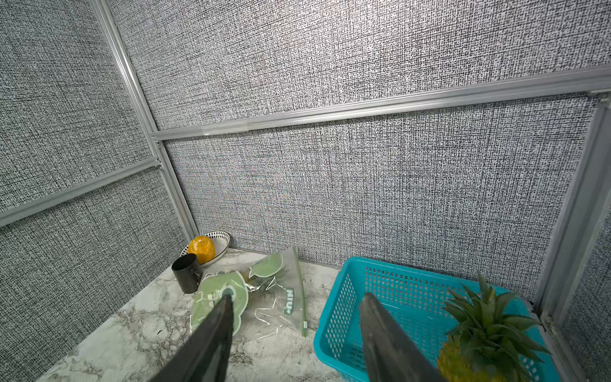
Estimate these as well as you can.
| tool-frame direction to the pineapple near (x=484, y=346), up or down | Down. |
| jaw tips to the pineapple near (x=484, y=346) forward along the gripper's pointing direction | 10 cm. |
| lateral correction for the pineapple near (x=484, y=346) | Right. |
